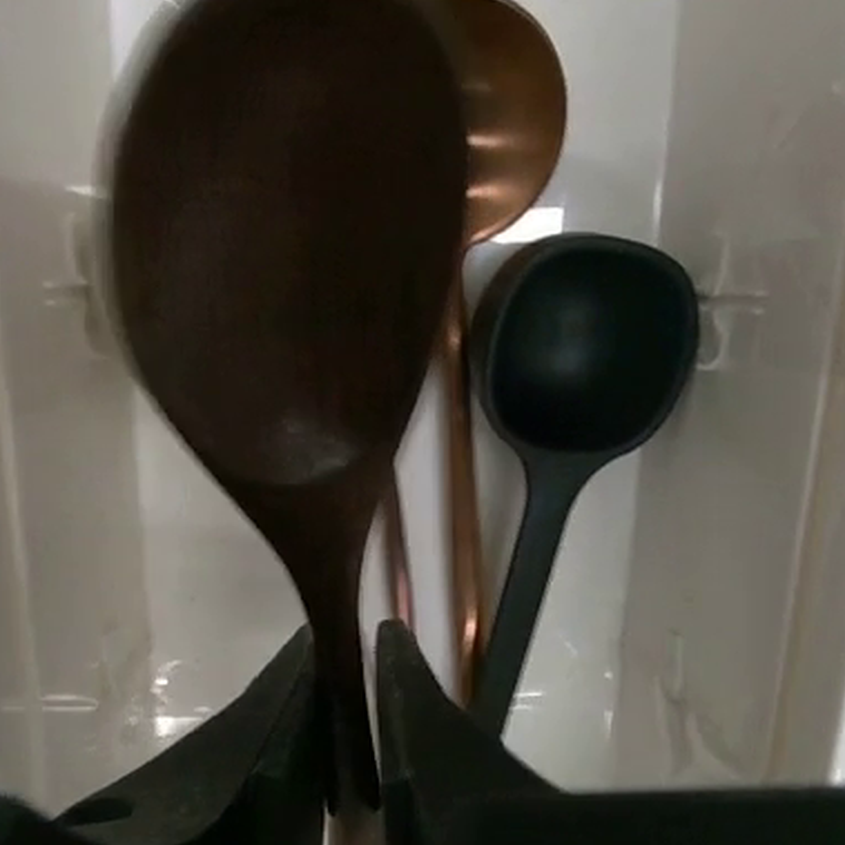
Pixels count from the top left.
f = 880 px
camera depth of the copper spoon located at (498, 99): 168 millimetres.
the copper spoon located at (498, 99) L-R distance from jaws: 27 millimetres to the right.
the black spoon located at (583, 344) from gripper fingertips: 78 millimetres.
